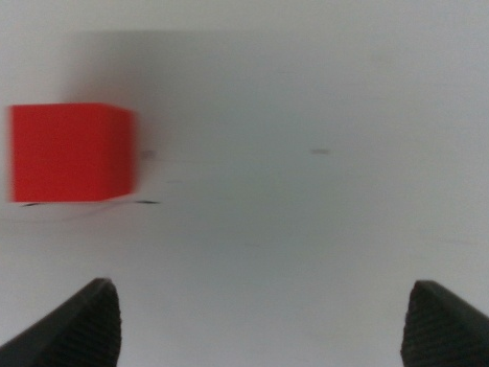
(1) Test item: indicate whether the red cube is located left or right of the gripper.
Solution: From what I can see, left.
(2) Robot, how far forward along the gripper's axis is the red cube from your fingertips?
Solution: 12.5 centimeters or so.
(3) Estimate the vertical offset, in the gripper frame, from the end-effector axis to the red cube.
Solution: Jog 0.6 centimeters up.
